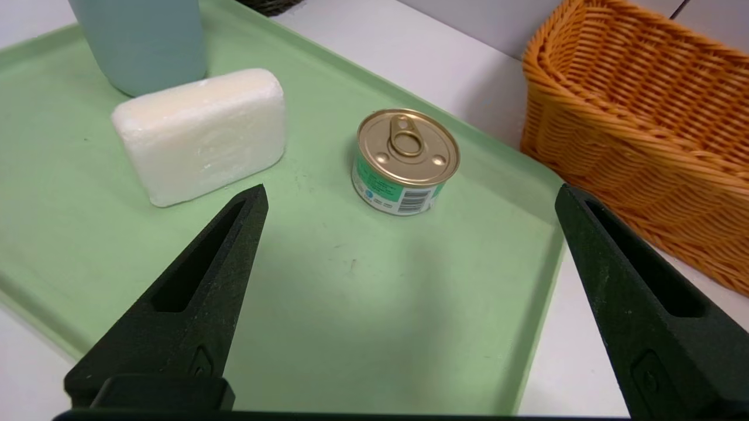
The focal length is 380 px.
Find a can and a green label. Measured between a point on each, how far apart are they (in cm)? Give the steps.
Can: pixel (406, 159), depth ~ 23.2 cm
Green label: pixel (383, 187), depth ~ 22.8 cm
Offset in the image plane ~ 2.3 cm
Depth offset = 23.2 - 22.8 = 0.4 cm
Distance = sqrt(offset in the image plane**2 + depth offset**2) = sqrt(2.3**2 + 0.4**2) = 2.3 cm
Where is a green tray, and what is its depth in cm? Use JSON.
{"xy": [394, 309], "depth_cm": 20.8}
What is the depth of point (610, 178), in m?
0.26
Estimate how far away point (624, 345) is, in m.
0.08
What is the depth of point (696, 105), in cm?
33.0
